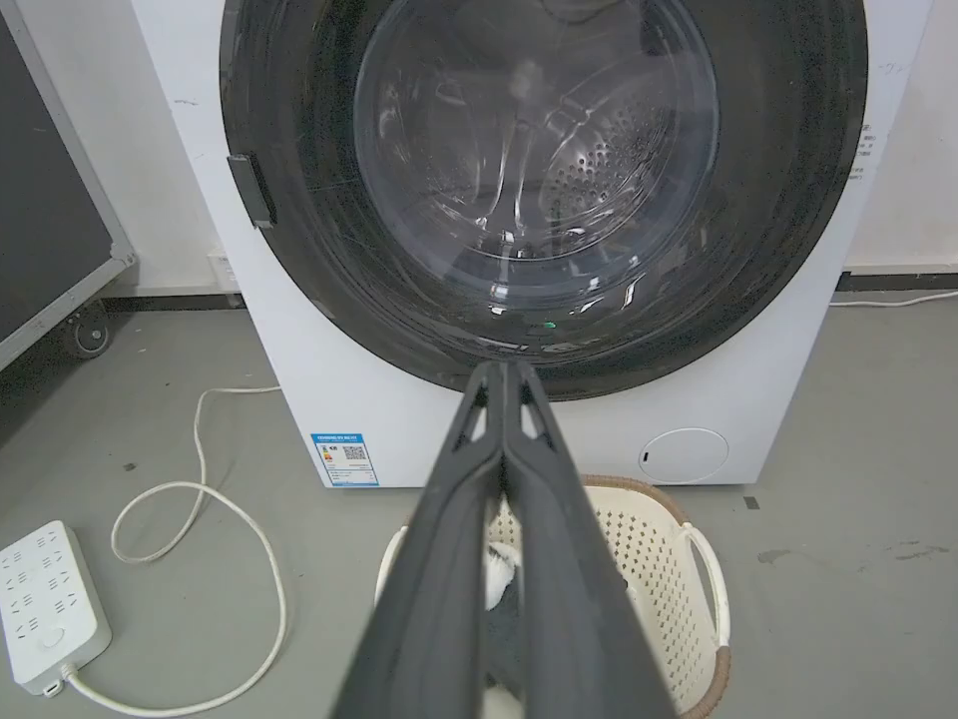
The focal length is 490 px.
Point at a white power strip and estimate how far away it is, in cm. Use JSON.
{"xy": [57, 630], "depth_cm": 55.1}
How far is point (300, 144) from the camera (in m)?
0.399
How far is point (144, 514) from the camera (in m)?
0.720
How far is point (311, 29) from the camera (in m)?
0.349
